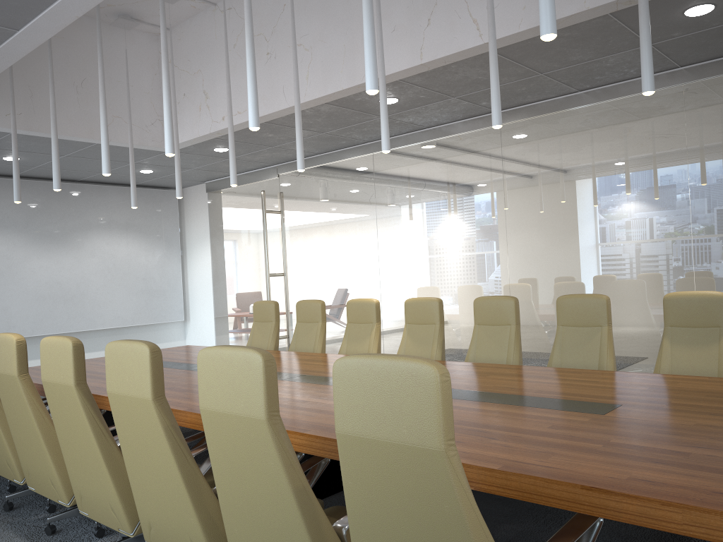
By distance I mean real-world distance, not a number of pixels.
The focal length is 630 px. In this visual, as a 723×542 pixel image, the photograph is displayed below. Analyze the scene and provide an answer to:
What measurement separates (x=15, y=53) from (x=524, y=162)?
17.0 ft

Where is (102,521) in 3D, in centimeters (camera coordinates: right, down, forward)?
(-153, 148, 369)

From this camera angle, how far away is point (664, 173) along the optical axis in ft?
20.5

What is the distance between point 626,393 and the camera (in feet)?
11.8

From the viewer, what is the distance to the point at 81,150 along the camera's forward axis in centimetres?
828

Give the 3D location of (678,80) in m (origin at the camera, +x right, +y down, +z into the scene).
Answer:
(3.09, -1.86, 6.11)

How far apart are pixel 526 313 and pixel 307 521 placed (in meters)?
5.40

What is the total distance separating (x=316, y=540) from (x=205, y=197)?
9.84 meters

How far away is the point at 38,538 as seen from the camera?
422 cm

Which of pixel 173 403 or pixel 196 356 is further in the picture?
pixel 196 356

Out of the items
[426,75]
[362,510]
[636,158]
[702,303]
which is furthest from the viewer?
[636,158]

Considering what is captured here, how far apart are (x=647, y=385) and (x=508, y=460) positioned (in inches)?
68.7

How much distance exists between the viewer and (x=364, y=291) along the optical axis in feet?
29.4

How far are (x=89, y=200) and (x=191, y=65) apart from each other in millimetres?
3945

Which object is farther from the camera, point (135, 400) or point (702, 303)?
point (702, 303)

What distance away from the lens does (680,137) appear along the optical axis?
6140 millimetres

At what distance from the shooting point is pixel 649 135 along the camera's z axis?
633 centimetres

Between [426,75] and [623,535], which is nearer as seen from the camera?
[623,535]

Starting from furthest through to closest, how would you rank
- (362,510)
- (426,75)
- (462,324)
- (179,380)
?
(462,324) > (426,75) > (179,380) > (362,510)

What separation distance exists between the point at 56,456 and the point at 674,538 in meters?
3.83

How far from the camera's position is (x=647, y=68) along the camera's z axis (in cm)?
365

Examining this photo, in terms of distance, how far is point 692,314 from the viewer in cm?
456

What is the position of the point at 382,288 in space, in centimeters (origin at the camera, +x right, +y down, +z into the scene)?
(29, 25, 873)
